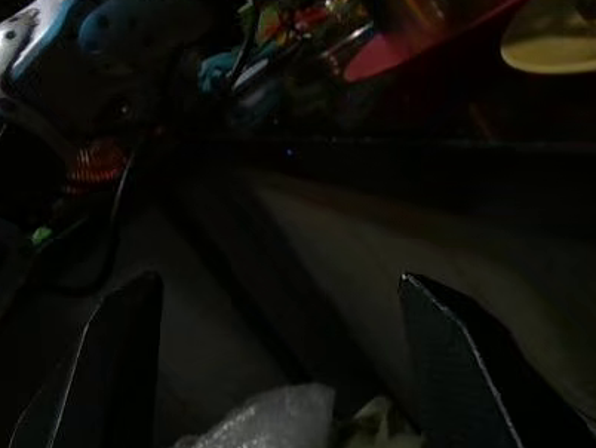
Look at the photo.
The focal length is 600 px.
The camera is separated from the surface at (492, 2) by 337 millimetres.
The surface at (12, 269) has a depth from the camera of 251 millimetres.
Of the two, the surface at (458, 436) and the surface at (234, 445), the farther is the surface at (234, 445).
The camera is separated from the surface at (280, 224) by 856 millimetres.
